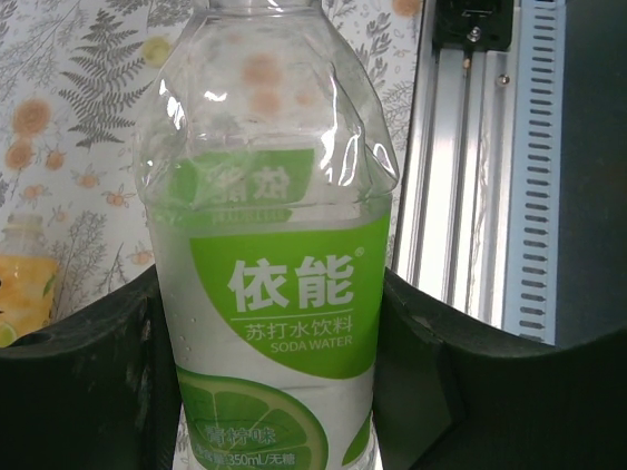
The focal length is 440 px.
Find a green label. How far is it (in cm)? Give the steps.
Position in the image: (299, 294)
Opposite edges: (220, 314), (380, 294)
Span in the image = √((380 - 220)² + (314 - 294)²) = 161 px
Real span ≈ 3.6 cm
Distance from the camera = focal length · real span / span in the image = 440 · 3.6 / 161 = 9.8 cm
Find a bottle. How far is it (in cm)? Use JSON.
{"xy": [13, 275], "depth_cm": 34.2}
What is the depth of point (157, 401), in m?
0.100
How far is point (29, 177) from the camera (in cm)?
42.5
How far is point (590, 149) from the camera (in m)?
0.380
